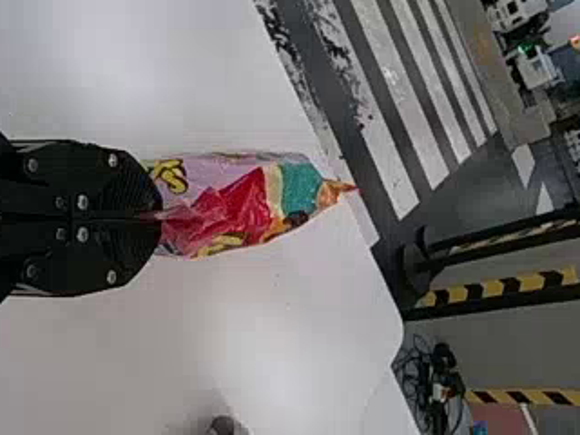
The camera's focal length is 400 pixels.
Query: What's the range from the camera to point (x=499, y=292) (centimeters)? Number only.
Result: 208.3
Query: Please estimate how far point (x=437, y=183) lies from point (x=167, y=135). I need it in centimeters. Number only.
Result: 306.4
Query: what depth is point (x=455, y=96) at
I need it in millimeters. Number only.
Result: 4358
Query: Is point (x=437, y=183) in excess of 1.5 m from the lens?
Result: Yes
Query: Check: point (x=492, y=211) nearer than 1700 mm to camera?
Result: No
